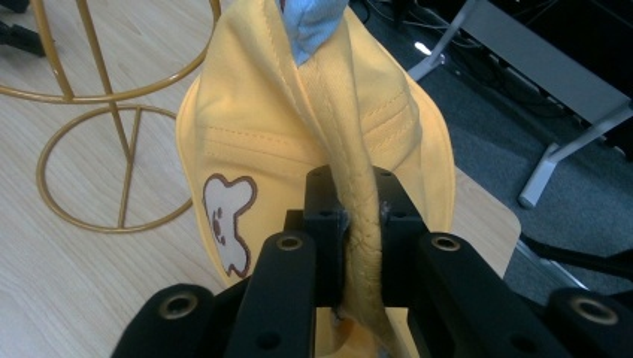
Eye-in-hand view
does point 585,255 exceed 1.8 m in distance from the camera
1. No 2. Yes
1
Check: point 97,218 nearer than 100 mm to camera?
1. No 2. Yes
1
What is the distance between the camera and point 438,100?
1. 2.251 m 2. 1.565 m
2
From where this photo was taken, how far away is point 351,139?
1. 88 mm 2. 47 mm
1
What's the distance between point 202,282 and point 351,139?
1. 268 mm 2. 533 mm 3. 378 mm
1
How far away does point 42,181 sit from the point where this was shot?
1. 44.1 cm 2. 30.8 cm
2
